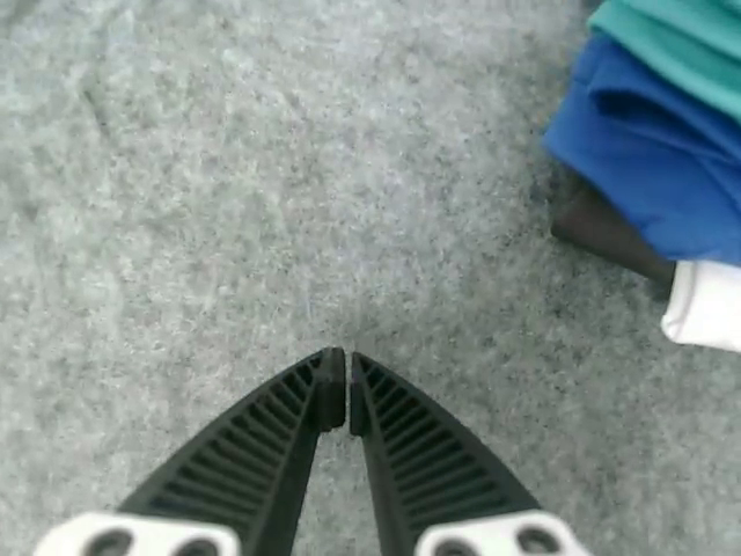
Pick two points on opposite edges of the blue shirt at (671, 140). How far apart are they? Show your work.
Actual span ≈ 2.7 cm
Opposite edges: (623, 214), (698, 101)
Span in pixels = √((698 - 623)² + (214 - 101)²) = 136 px
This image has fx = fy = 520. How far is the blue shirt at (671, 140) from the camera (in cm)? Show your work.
Distance = focal length × actual span / span in pixels = 520 × 2.7 / 136 = 10.3 cm
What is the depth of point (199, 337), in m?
0.137
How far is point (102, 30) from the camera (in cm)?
14.5
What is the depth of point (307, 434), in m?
0.108
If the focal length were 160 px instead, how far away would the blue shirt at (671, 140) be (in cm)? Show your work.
Distance = focal length × actual span / span in pixels = 160 × 2.7 / 136 = 3.2 cm
